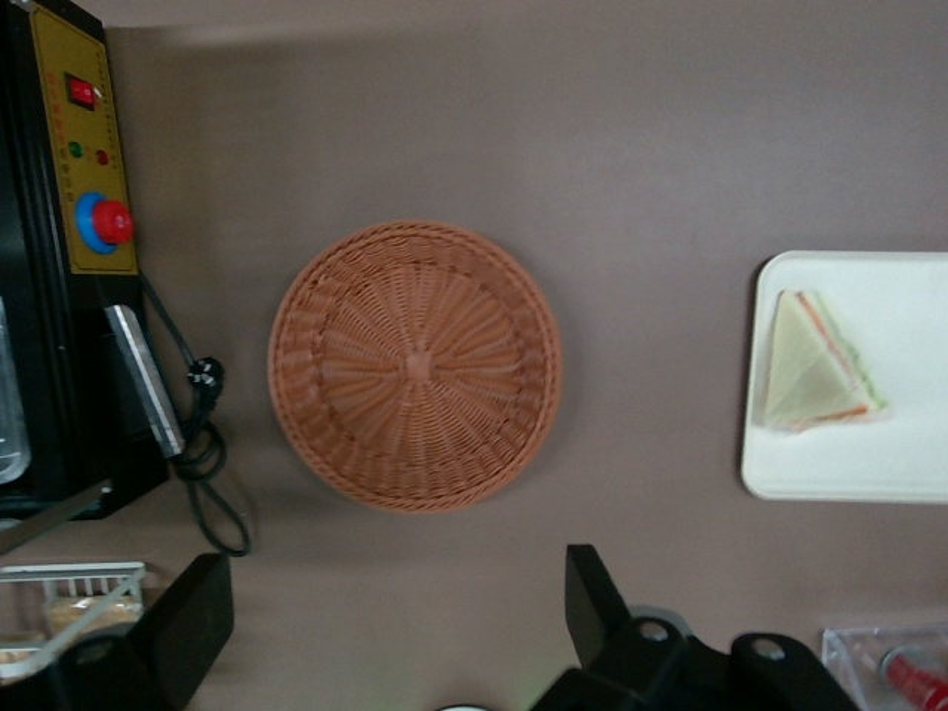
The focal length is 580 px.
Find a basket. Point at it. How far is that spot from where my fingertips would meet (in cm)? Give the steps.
Where the fingertips would meet: pixel (435, 547), depth ≈ 16.3 cm
Basket: pixel (416, 359), depth ≈ 61.2 cm
Ahead = object depth - fingertip depth = 61.2 - 16.3 = 44.9 cm
Right of the fingertips ≈ -5.3 cm
Down from the fingertips ≈ -5.6 cm
Straight-line distance = √(ahead² + right² + down²) = √(44.9² + (-5.3)² + (-5.6)²) = 45.6 cm
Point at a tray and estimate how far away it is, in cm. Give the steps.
Location: (886, 296)
Edges: (844, 252), (844, 499)
Apparent span = 499 - 252 = 247 px
True span ≈ 26.9 cm
Depth = focal length × true span / apparent span = 580 × 26.9 / 247 = 63.2 cm
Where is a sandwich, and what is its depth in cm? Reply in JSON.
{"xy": [818, 381], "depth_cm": 61.0}
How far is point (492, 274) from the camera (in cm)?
57.7
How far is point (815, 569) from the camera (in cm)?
64.3
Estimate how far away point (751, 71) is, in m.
0.57
